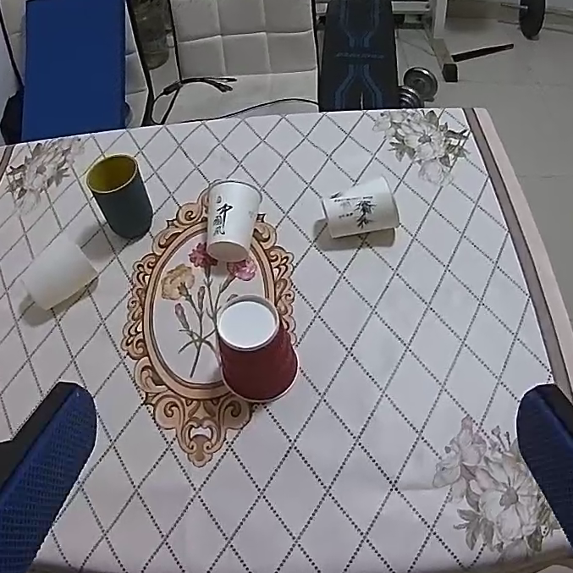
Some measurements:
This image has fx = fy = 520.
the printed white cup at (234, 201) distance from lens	73.7 centimeters
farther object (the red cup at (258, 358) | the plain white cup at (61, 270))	the plain white cup
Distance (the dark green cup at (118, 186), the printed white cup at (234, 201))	16.9 centimeters
